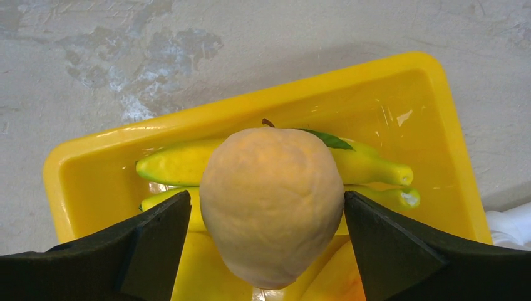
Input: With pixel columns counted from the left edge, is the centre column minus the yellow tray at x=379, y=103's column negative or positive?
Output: negative
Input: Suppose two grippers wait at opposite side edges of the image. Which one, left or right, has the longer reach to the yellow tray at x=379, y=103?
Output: left
